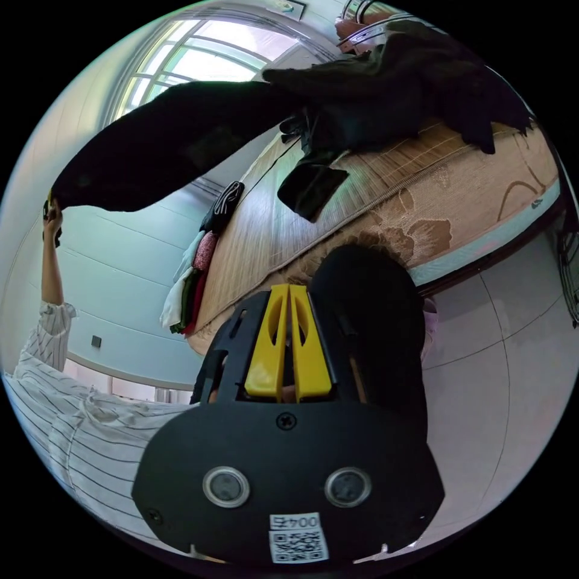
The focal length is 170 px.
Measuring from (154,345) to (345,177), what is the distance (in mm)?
2292

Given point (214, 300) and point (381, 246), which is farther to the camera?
point (214, 300)

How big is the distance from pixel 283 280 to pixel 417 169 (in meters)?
0.374

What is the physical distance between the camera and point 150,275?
173.2cm

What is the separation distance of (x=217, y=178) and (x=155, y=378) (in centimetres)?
318.7

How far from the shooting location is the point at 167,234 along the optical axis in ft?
6.727

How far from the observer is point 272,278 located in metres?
0.443

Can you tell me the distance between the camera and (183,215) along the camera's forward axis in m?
2.317

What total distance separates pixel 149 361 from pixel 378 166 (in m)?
2.397

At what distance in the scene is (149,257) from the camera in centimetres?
177.2

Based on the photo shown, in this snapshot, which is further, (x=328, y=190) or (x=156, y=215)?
(x=156, y=215)

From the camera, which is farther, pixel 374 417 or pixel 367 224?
pixel 367 224

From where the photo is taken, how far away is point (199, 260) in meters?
1.212

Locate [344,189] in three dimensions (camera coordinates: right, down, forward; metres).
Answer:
(0.117, -0.233, 0.324)

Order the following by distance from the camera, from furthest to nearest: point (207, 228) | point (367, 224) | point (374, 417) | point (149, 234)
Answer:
1. point (149, 234)
2. point (207, 228)
3. point (367, 224)
4. point (374, 417)

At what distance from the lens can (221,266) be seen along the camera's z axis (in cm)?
90.6

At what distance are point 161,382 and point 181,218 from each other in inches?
95.97

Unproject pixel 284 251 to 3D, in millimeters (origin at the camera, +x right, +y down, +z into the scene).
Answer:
(-17, -111, 424)

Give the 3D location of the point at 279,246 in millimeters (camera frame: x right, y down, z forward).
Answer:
(-33, -130, 453)

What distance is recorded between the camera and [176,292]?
105.0 cm

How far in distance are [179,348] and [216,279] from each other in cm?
148.4

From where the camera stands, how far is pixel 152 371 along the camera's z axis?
55.91 inches

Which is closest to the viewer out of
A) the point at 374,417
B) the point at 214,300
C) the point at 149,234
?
the point at 374,417
